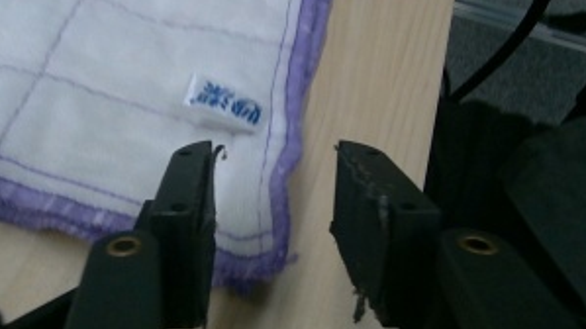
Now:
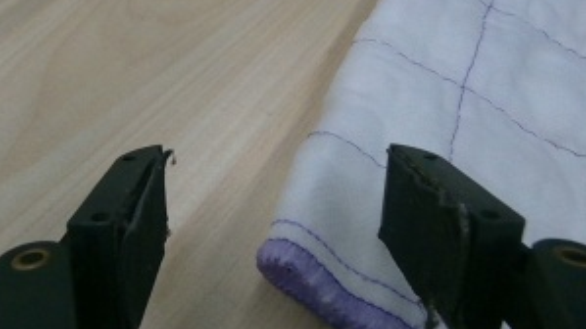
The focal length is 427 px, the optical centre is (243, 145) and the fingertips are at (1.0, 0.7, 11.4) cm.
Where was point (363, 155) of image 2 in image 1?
out of view
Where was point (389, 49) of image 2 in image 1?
out of view
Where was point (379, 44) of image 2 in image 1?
out of view
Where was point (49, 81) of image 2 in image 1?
out of view
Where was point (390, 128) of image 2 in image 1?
[0, 32]
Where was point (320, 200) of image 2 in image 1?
out of view
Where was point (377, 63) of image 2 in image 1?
out of view
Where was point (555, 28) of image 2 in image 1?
out of view
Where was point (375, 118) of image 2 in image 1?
out of view
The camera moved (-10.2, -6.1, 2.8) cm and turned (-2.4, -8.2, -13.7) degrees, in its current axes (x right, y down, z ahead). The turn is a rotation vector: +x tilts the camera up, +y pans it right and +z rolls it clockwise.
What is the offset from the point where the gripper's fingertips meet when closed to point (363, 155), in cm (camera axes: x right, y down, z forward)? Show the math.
In image 1: out of view, so can't triangulate
Depth by eye ≈ 13.0 cm
Right of the camera = (x - centre x) * depth / focal length = (363 - 243) * 13.0 / 427 = 3.7 cm
Down from the camera = (y - centre y) * depth / focal length = (155 - 145) * 13.0 / 427 = 0.3 cm
Offset = (right, down, depth) - fingertips = (3.7, 0.3, 13.0) - (1.0, 0.7, 11.4) = (2.7, -0.4, 1.6) cm
Between the fingers? no
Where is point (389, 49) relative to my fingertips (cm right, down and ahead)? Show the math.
In image 1: out of view, so can't triangulate
Depth by eye ≈ 15.2 cm
Right of the camera = (x - centre x) * depth / focal length = (389 - 243) * 15.2 / 427 = 5.2 cm
Down from the camera = (y - centre y) * depth / focal length = (49 - 145) * 15.2 / 427 = -3.4 cm
Offset = (right, down, depth) - fingertips = (5.2, -3.4, 15.2) - (1.0, 0.7, 11.4) = (4.2, -4.1, 3.8) cm
Between the fingers? no
